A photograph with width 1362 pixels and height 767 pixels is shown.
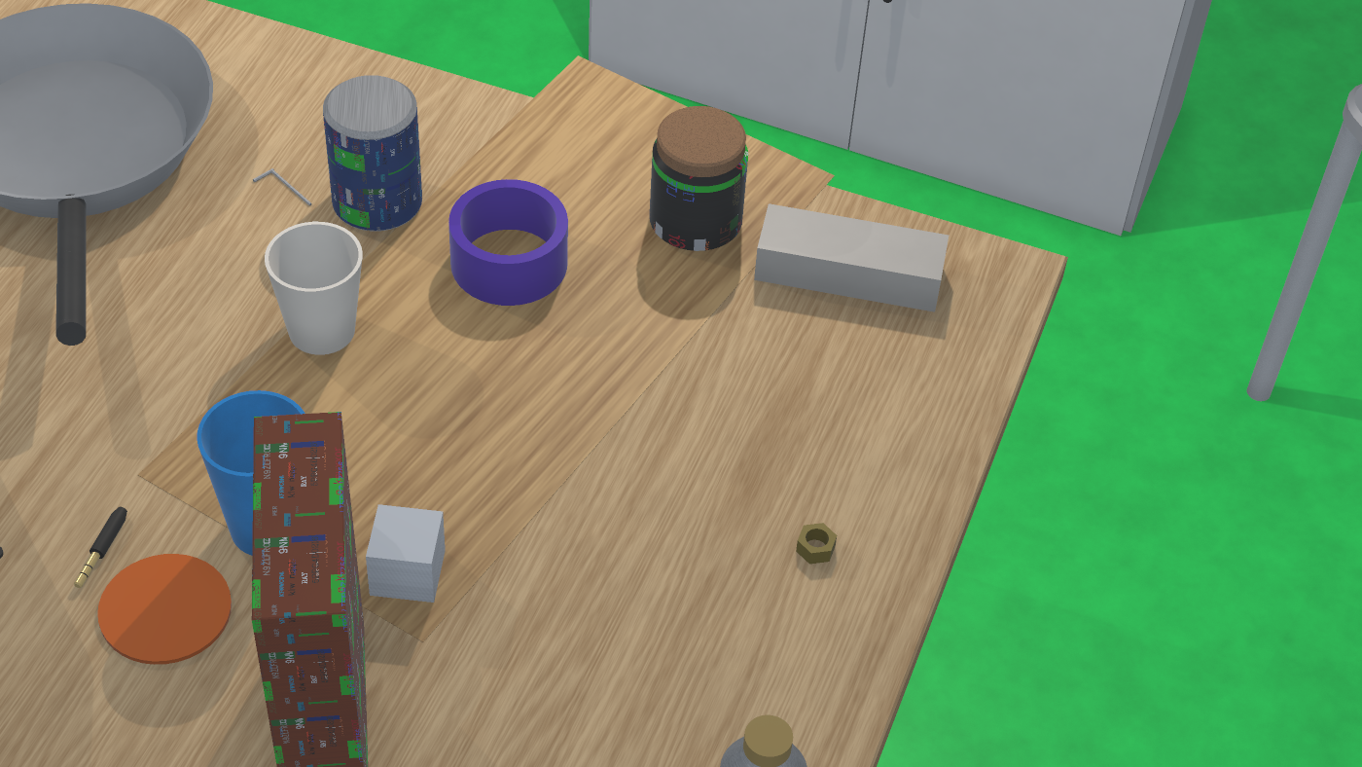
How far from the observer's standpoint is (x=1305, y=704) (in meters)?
2.383

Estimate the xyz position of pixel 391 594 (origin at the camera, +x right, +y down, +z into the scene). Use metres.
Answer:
(-0.205, 0.150, 1.602)

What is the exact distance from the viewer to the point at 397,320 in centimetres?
177.9

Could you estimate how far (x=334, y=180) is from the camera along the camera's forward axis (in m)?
1.815

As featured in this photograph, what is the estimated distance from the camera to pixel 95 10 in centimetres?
194.2

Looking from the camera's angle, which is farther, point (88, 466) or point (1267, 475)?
point (1267, 475)

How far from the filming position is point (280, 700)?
4.505ft

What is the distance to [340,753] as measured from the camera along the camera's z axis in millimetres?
1426

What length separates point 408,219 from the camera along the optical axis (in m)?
1.843

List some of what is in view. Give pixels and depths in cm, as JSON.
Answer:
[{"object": "cup", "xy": [310, 269], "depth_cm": 175.5}]

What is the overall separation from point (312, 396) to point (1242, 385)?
134.2 cm

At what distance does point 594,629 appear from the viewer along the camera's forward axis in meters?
1.596

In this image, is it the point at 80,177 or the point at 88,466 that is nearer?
the point at 88,466

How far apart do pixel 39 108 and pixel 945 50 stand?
1199mm

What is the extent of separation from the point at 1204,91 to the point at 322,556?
1.973m

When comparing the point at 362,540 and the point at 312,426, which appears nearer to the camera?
the point at 312,426

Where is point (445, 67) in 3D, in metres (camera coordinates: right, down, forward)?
(-0.312, -0.417, 2.980)

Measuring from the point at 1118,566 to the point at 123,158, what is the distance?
1.193 m
